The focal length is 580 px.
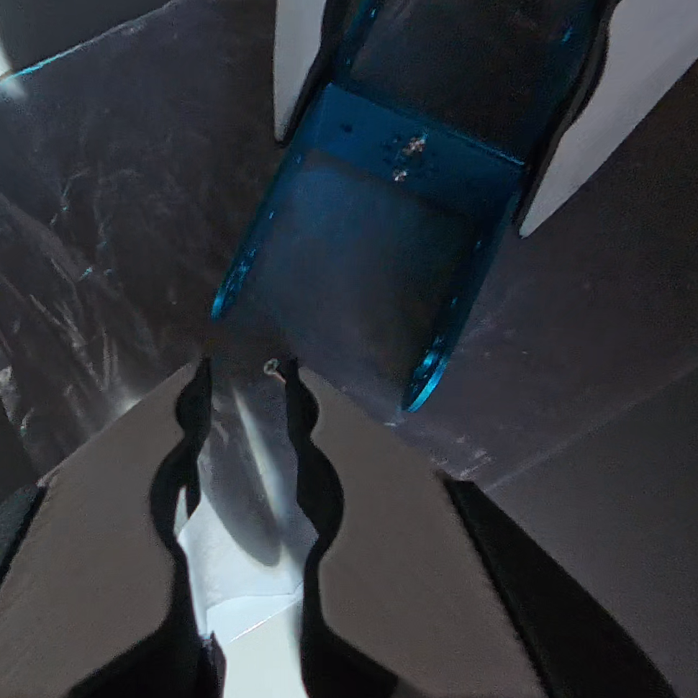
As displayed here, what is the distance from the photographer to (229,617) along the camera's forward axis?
136 millimetres

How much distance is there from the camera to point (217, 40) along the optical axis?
18.9 cm

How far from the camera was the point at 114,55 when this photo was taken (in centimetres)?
18.2

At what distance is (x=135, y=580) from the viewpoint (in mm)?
70

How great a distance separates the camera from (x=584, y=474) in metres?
0.163

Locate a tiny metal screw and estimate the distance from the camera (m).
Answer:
(272, 368), 0.158 m

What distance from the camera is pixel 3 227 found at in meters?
0.159

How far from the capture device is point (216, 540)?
14.1cm

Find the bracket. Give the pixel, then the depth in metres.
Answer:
(389,150), 0.167 metres

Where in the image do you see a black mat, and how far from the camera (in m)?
(688, 404), 0.175 m
